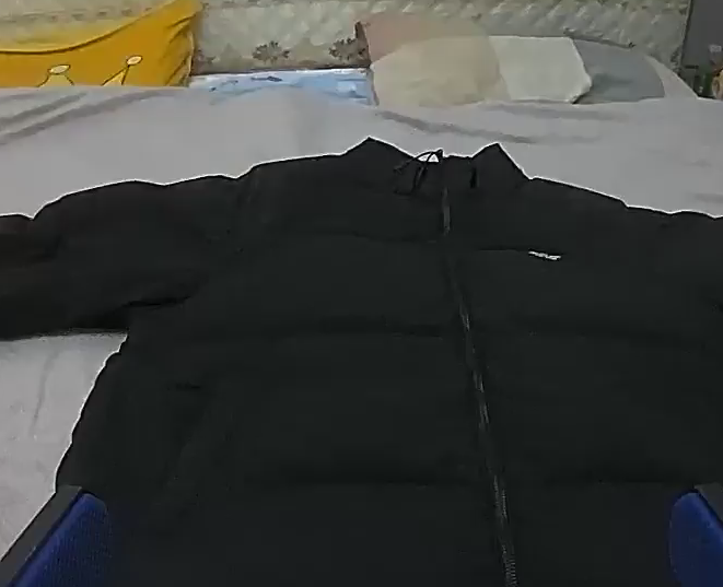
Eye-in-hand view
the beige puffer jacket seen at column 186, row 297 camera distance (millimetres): Beige puffer jacket not visible
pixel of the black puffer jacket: column 435, row 395
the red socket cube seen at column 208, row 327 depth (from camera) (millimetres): Not found
